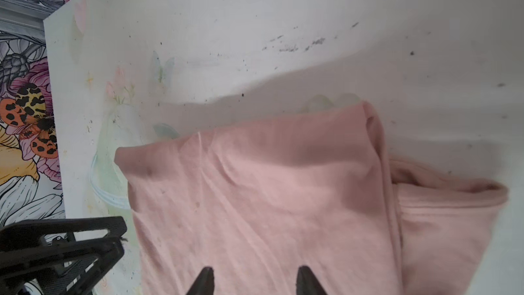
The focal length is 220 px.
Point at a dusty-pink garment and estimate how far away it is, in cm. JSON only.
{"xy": [258, 198], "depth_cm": 14.7}
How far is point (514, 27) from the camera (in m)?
0.099
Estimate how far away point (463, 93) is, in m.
0.110
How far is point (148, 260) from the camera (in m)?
0.222
